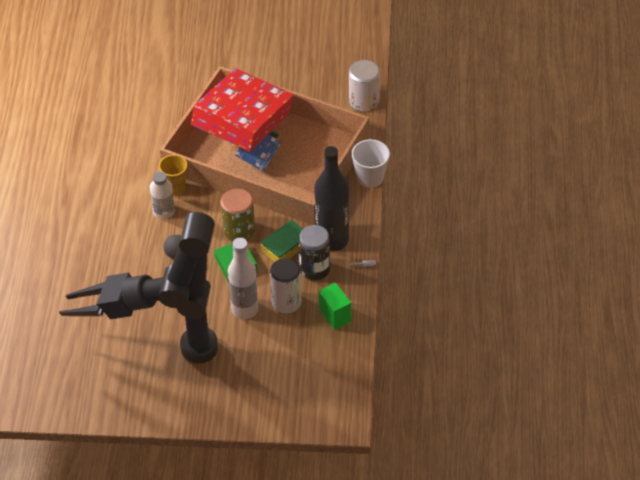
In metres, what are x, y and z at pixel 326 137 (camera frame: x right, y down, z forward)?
(0.016, -0.246, 4.433)

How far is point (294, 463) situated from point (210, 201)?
0.85m

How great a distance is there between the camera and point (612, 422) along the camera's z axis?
4.87 metres

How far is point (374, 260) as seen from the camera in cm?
418.6

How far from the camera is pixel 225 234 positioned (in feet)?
13.90

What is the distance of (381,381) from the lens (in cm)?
495.9

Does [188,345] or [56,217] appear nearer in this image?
[188,345]

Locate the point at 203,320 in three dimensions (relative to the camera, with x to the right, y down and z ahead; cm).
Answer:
(-24.8, 17.1, 394.0)

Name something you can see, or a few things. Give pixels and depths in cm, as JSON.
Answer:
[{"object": "can", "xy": [238, 214], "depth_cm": 415.6}, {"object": "jar", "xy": [314, 252], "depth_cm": 408.2}]

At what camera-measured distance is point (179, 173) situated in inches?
167.72

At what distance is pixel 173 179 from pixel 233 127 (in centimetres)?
18.4

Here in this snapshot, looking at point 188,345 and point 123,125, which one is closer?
point 188,345

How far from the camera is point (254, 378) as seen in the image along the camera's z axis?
13.120ft

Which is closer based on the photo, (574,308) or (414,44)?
(574,308)

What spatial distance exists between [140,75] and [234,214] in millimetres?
601

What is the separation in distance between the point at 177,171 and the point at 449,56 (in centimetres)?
162.4

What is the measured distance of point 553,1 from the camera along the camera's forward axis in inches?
230.98

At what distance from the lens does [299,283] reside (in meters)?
4.05
